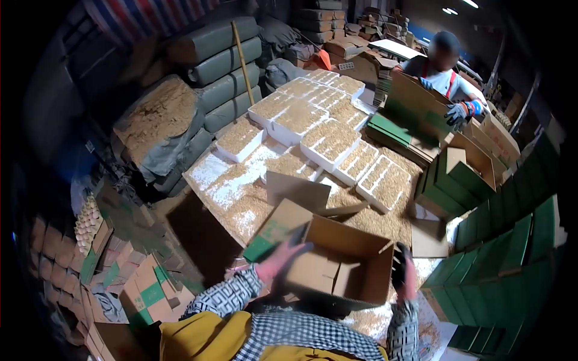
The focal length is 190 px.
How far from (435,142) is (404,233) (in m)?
0.595

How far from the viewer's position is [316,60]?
115.17 inches

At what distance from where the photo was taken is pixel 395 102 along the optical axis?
80.9cm

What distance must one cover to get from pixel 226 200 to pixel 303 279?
49.5cm

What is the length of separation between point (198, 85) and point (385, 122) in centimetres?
141.5

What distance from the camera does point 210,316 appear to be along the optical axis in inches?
10.45

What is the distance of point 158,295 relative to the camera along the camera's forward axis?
64.1cm

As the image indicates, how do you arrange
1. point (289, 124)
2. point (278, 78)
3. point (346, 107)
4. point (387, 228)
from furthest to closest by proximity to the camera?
point (278, 78) > point (346, 107) > point (289, 124) > point (387, 228)

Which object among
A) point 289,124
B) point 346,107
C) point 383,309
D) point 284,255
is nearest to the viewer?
point 284,255

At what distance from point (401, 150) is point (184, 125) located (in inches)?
55.82

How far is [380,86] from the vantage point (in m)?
1.909

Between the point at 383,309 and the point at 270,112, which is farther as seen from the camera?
the point at 270,112

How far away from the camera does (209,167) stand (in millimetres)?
915

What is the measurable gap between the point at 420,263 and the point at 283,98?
3.609 ft

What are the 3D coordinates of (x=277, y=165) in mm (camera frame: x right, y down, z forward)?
(-58, -89, 803)

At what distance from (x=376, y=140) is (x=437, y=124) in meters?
0.390

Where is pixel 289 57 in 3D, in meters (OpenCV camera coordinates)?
(-0.030, -2.251, 2.683)

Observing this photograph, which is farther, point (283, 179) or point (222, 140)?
point (222, 140)

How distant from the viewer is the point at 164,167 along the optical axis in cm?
114.0

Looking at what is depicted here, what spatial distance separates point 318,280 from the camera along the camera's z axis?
531 mm

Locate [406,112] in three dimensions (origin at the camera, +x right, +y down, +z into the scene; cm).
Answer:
(60.5, -38.6, 77.1)

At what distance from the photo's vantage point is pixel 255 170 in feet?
2.921

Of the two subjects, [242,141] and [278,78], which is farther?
[278,78]
